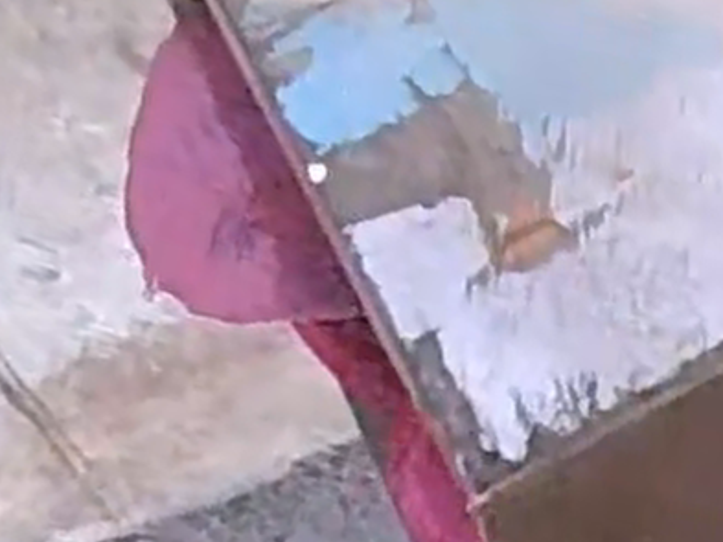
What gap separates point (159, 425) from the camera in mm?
1463

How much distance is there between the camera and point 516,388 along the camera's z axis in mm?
429

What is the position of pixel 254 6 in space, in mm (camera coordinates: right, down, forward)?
(-42, -106, 558)

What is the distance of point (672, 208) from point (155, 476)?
1.14 metres

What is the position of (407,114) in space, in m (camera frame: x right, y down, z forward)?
(0.017, -0.058, 0.508)

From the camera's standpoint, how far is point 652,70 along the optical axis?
500 mm

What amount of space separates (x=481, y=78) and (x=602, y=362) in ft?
0.45

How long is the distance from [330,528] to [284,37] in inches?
41.82

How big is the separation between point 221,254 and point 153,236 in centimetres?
6.5

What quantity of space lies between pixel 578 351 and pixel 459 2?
0.17 m

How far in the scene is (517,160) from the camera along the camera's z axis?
483 mm

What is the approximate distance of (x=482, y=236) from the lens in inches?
18.44

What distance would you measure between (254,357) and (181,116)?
2.044 feet

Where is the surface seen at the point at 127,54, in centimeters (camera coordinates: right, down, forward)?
(-17.6, -16.8, 109.8)

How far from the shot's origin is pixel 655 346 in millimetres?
424

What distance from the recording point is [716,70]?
0.49 meters

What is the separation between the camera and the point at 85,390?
1374mm

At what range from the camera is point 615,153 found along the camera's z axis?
47.8 centimetres
